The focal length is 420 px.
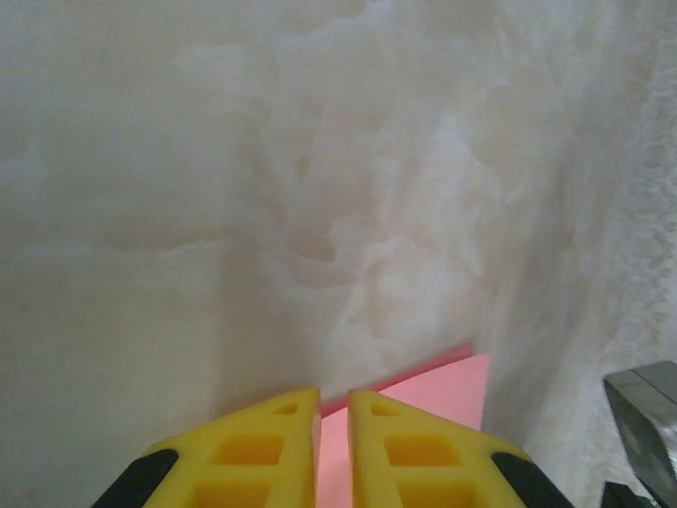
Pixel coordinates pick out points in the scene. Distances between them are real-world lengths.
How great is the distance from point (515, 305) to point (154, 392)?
142 millimetres

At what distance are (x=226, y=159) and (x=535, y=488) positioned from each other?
7.2 cm

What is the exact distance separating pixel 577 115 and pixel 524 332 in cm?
9.9

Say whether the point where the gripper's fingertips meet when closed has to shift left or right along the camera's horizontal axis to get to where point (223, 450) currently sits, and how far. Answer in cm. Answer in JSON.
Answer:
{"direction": "left", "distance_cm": 1.9}

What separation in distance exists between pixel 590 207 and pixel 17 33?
0.233 m

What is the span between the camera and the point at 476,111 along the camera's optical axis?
0.429 ft

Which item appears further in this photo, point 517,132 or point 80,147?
point 517,132

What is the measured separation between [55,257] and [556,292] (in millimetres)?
201

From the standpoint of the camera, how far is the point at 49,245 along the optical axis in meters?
0.062

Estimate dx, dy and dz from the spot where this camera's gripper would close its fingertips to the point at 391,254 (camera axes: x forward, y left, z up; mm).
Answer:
(20, -16, 35)

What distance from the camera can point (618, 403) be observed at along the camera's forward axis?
140 millimetres

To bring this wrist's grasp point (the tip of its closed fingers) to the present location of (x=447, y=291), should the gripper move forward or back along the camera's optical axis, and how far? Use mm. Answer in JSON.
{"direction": "forward", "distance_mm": 41}

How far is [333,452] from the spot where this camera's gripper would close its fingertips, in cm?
2.3

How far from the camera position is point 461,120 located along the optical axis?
0.414ft

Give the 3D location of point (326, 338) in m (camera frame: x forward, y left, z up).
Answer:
(0.102, 0.001, -0.020)

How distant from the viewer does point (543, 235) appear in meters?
0.177

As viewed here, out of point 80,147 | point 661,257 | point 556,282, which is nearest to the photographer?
point 80,147

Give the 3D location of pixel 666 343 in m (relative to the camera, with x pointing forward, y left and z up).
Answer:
(0.401, -0.327, -0.084)

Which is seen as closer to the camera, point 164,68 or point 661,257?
point 164,68

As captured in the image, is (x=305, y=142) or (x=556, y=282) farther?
(x=556, y=282)

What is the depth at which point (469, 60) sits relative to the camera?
0.125 meters

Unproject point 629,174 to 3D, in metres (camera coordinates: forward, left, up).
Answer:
(0.247, -0.179, 0.050)

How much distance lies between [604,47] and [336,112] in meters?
0.174

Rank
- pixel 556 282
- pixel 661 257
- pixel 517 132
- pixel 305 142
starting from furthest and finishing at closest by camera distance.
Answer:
pixel 661 257, pixel 556 282, pixel 517 132, pixel 305 142

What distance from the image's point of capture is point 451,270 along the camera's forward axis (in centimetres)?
13.4

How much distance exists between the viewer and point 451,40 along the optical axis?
118 mm

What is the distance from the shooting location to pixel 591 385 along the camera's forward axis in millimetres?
255
